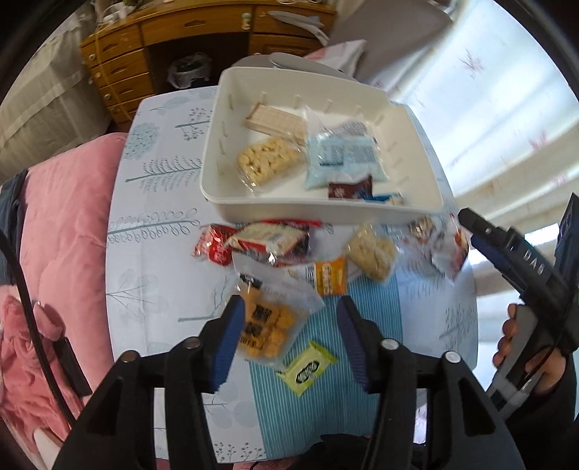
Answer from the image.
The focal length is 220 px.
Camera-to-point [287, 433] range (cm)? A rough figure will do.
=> 23 centimeters.
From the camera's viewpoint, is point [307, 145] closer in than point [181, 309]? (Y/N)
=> N.
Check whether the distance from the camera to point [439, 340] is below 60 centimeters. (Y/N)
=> Y.
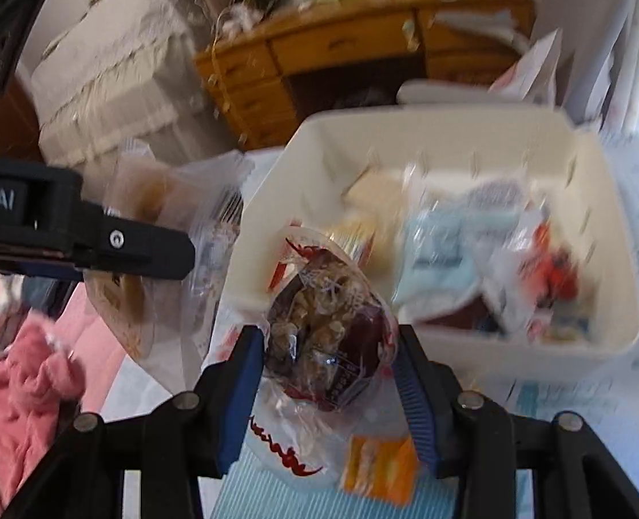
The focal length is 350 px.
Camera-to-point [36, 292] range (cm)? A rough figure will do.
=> 75 centimeters.
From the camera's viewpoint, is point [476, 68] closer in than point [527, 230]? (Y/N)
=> N.
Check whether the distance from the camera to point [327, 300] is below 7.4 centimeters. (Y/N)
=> N.
